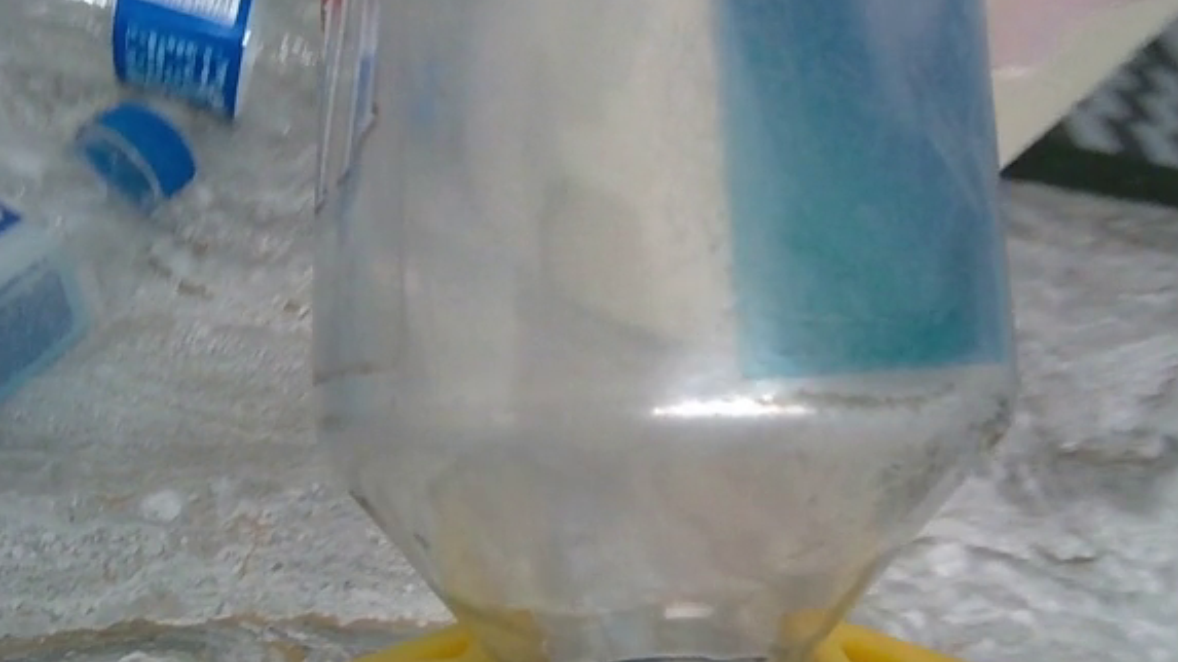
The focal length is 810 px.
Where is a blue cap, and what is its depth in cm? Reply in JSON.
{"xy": [132, 146], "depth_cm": 26.2}
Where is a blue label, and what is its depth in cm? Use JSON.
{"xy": [183, 1], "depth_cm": 28.7}
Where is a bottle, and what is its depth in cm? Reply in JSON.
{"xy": [663, 342], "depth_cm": 5.8}
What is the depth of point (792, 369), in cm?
6.0
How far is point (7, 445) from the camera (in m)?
0.240
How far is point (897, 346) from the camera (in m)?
0.063
